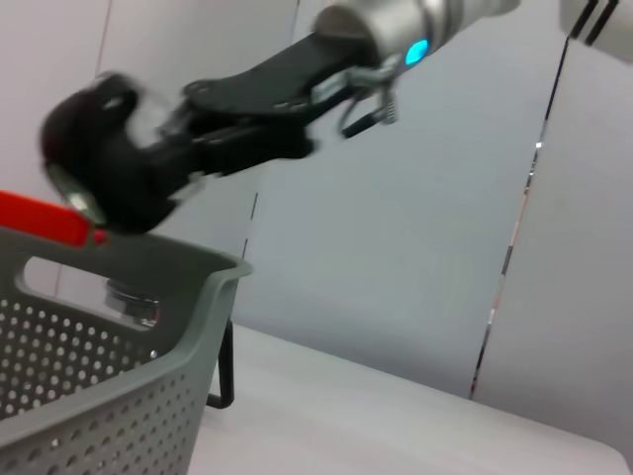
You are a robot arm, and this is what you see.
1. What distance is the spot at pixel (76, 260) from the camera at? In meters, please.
0.405 m
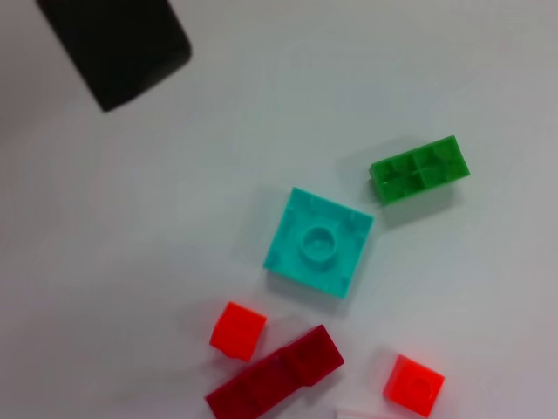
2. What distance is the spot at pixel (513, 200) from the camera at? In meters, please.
0.203 m
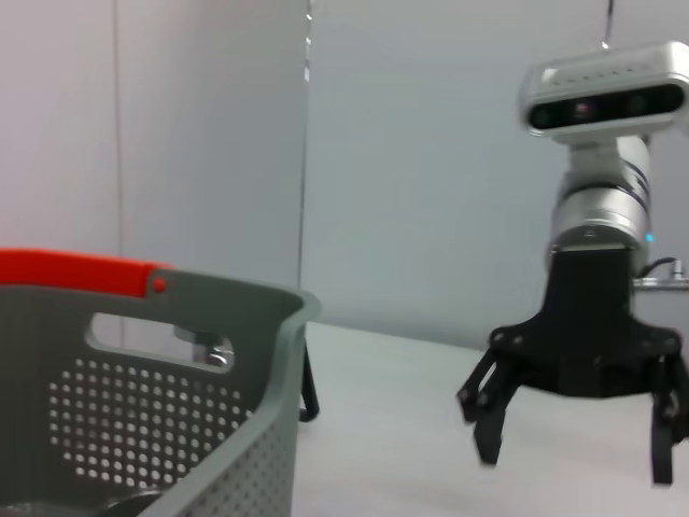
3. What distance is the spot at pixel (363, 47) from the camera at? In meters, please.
0.894 m
